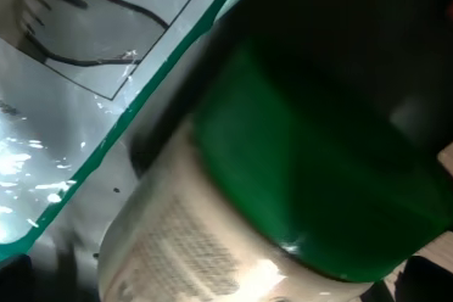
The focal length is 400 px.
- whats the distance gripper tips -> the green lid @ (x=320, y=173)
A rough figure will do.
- 4cm.
